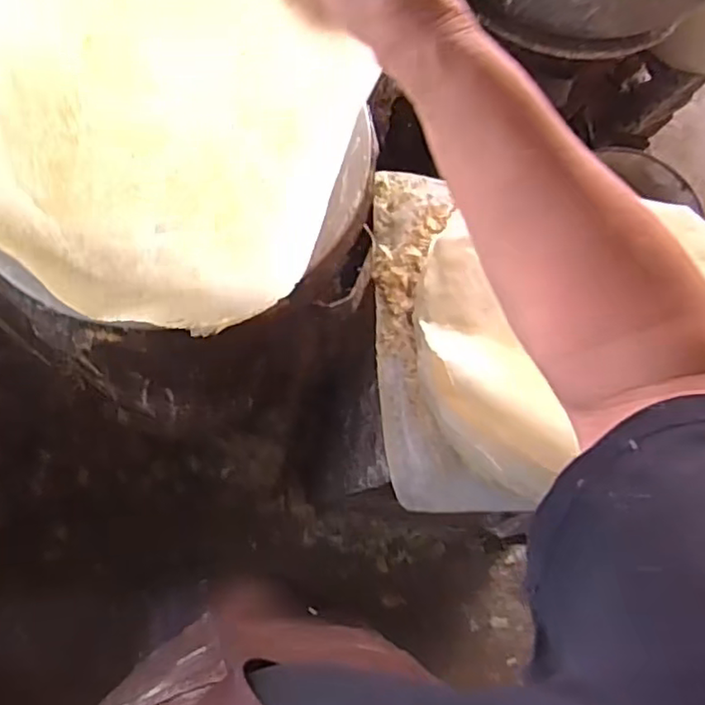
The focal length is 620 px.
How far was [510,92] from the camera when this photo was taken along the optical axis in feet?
0.945

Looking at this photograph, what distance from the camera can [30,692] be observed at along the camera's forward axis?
1170 millimetres

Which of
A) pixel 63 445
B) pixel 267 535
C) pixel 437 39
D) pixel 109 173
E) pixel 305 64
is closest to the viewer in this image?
pixel 437 39

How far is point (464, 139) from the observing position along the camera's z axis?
1.011 feet

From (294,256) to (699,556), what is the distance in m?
0.296

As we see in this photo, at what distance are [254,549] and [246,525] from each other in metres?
0.052

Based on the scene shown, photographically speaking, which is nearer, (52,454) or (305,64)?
(305,64)

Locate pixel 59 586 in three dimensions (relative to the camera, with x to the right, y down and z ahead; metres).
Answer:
(-0.611, 0.485, 1.221)

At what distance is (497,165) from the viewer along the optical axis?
1.008 feet

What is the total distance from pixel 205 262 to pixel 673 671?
0.374 meters

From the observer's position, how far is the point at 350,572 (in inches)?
51.39

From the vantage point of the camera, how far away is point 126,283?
48.1cm

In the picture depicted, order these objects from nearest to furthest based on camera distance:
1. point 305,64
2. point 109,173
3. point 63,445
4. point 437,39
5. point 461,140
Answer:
point 437,39
point 461,140
point 305,64
point 109,173
point 63,445

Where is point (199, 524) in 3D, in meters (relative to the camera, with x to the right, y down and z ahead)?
(-0.329, 0.359, 1.284)

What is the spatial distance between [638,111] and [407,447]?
3.946ft

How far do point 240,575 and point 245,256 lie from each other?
98.3cm

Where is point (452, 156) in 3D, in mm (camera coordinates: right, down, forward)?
(47, -100, 320)

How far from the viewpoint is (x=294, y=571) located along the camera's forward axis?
1314 millimetres

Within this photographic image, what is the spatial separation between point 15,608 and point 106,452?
39.1cm

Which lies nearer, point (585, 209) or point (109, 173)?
point (585, 209)

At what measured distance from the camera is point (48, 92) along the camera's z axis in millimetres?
424

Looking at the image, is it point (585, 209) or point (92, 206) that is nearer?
point (585, 209)

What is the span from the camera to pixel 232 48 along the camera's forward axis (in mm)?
377
